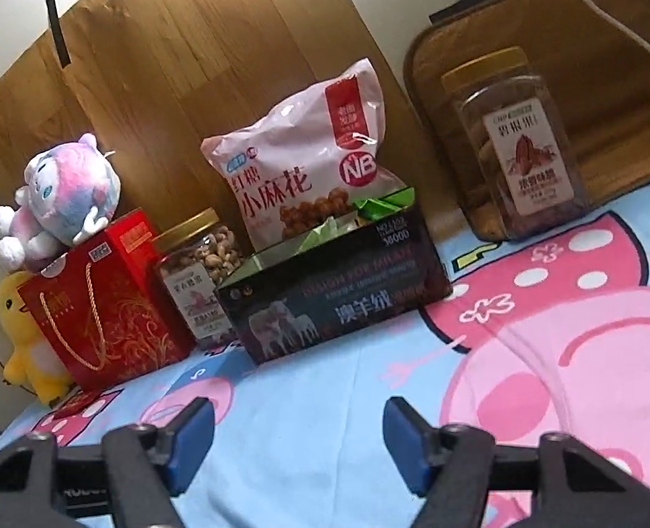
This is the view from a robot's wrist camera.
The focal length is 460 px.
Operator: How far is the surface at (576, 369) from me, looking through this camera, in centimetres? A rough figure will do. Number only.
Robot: 22
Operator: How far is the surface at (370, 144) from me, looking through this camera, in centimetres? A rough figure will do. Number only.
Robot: 51
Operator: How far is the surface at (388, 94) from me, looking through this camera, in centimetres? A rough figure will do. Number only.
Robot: 53
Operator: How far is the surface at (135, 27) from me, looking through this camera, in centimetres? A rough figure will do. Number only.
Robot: 54
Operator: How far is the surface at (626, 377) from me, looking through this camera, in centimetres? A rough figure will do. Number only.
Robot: 19
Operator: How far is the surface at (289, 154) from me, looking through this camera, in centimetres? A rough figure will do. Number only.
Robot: 52
